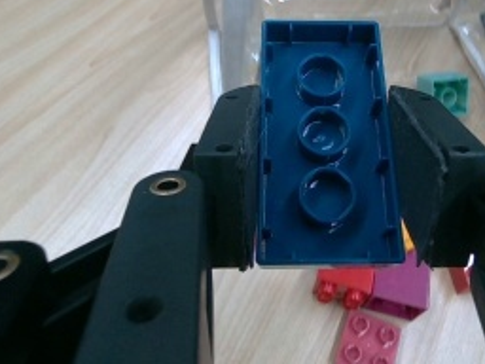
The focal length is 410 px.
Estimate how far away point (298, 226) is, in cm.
10.2
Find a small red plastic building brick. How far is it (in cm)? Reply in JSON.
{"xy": [345, 283], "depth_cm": 23.0}
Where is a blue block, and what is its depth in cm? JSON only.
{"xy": [328, 220], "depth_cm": 9.7}
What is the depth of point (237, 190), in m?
0.080
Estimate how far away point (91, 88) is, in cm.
34.2
